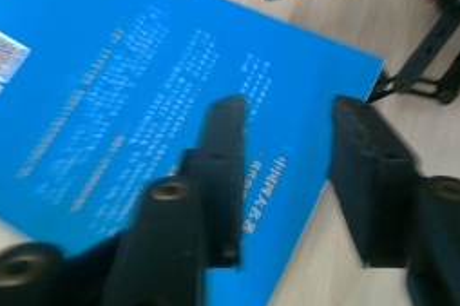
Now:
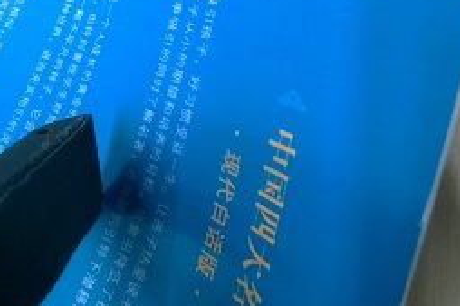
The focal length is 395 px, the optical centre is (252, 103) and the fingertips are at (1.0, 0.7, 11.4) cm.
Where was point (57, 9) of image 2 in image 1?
[168, 74]
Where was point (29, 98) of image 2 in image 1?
[152, 117]
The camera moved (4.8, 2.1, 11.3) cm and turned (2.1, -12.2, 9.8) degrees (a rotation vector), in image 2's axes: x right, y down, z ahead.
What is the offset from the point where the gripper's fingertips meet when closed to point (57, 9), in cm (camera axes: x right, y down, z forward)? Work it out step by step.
Match in image 1: (168, 74)
Lens distortion: small
Without the rotation = (168, 74) rotated by (-2.1, 12.2, -9.8) degrees = (251, 96)
Shift in x = 251 - 57 = 194 px
Pixels from centre = 251 - 252 = -1 px
Depth = (focal length · move right - pixels from centre · move ahead) / shift = (395 · 4.8 - (-1) · 11.3) / 194 = (1896 - (-11.3)) / 194 = 1907.3 / 194 = 9.8 cm
Right of the camera = (x - centre x) · depth / focal length = (57 - 252) · 9.8 / 395 = -4.8 cm
Down from the camera = (y - centre y) · depth / focal length = (9 - 103) · 9.8 / 395 = -2.3 cm
Offset = (right, down, depth) - fingertips = (-4.8, -2.3, 9.8) - (1.0, 0.7, 11.4) = (-5.8, -3.0, -1.6) cm
Between the fingers? no
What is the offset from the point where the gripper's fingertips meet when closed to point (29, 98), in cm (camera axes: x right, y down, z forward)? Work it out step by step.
Match in image 1: (152, 117)
Lens distortion: small
Without the rotation = (152, 117) rotated by (-2.1, 12.2, -9.8) degrees = (243, 140)
Shift in x = 243 - 29 = 214 px
Pixels from centre = 243 - 252 = -9 px
Depth = (focal length · move right - pixels from centre · move ahead) / shift = (395 · 4.8 - (-9) · 11.3) / 214 = (1896 - (-101.7)) / 214 = 1997.7 / 214 = 9.3 cm
Right of the camera = (x - centre x) · depth / focal length = (29 - 252) · 9.3 / 395 = -5.3 cm
Down from the camera = (y - centre y) · depth / focal length = (98 - 103) · 9.3 / 395 = -0.1 cm
Offset = (right, down, depth) - fingertips = (-5.3, -0.1, 9.3) - (1.0, 0.7, 11.4) = (-6.3, -0.8, -2.1) cm
Between the fingers? no
